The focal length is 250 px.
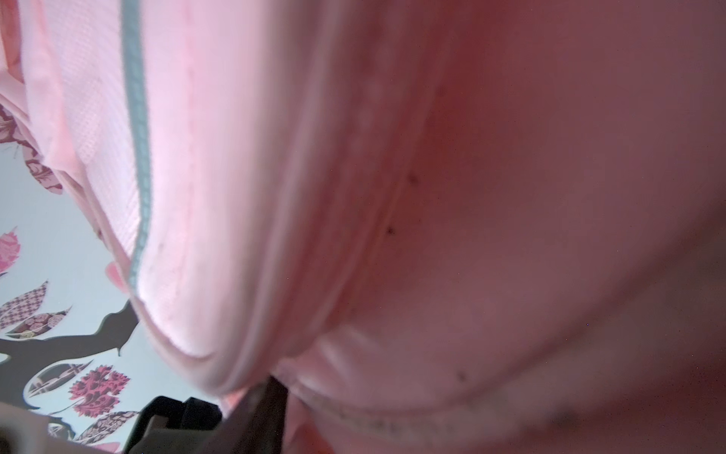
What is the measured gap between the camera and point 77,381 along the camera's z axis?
0.471 m

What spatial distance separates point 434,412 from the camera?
6.5cm

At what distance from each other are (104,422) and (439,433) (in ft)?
2.380

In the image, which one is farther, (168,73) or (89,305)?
(89,305)

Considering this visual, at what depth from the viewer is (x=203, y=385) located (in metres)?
0.081

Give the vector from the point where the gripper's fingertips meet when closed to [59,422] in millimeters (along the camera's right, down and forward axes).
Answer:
(-531, 286, 359)

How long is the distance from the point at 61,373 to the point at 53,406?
0.162 ft

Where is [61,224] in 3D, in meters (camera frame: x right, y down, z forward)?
(-0.553, 0.009, 0.477)

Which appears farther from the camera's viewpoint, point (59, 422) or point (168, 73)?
point (59, 422)

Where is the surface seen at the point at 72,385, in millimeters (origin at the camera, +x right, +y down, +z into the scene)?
(-518, 284, 466)

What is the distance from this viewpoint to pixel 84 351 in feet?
1.573

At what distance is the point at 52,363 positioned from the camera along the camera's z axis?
1.494ft

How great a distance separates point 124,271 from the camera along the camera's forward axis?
9.9cm

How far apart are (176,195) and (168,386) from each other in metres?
0.688

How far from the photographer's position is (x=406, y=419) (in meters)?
0.069

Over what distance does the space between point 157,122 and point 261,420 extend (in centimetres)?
7.4

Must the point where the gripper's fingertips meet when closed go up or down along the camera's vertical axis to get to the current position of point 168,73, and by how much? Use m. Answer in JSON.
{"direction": "up", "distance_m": 0.081}

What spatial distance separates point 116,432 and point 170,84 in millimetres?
739

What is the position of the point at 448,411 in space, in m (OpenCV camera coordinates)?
(0.023, 0.044, 0.063)

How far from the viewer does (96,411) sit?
48.2 cm

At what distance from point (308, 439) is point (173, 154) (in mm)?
80

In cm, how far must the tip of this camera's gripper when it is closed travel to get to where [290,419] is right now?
3.2

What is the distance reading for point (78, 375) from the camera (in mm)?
472

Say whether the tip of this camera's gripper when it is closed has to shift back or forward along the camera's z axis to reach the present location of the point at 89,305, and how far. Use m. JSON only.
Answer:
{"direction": "forward", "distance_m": 0.395}
